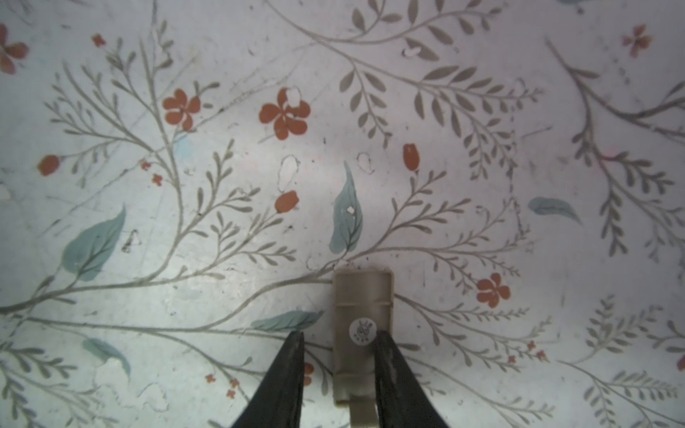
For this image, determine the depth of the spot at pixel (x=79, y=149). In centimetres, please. 8.4
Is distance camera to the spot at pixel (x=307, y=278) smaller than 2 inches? no
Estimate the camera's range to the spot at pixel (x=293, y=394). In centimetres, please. 7.6
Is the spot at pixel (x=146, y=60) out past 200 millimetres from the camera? no
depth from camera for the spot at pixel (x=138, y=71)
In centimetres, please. 8.1
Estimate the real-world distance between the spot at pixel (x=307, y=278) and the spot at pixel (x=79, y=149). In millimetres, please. 91
